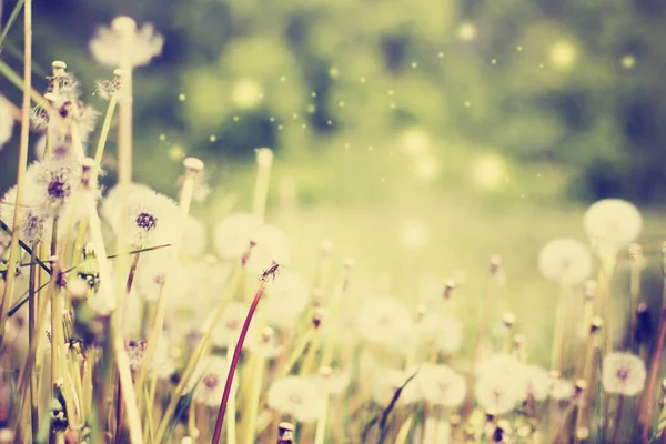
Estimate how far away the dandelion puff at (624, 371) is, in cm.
132.7
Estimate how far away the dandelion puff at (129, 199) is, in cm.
120.7
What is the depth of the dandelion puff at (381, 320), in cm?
139.8
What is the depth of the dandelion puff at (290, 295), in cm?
138.4
